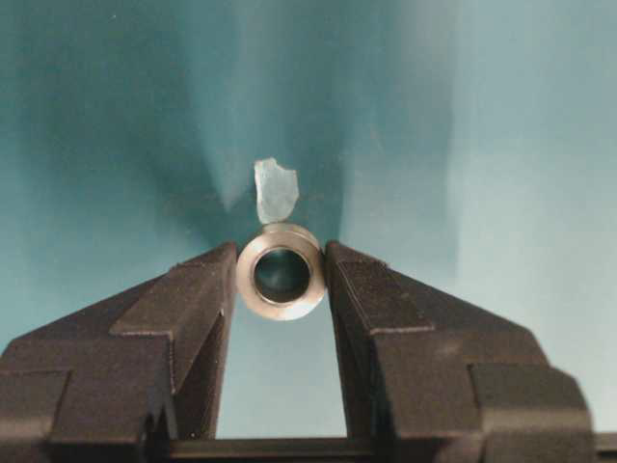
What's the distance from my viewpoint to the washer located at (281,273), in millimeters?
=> Around 167 mm
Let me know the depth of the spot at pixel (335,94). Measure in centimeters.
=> Around 14.8 cm
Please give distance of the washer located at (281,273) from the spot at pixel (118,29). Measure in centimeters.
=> Around 7.4 cm
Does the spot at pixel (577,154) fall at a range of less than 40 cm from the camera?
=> Yes
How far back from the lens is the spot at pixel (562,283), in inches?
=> Around 6.3 in
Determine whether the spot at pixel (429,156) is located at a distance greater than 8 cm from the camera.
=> Yes
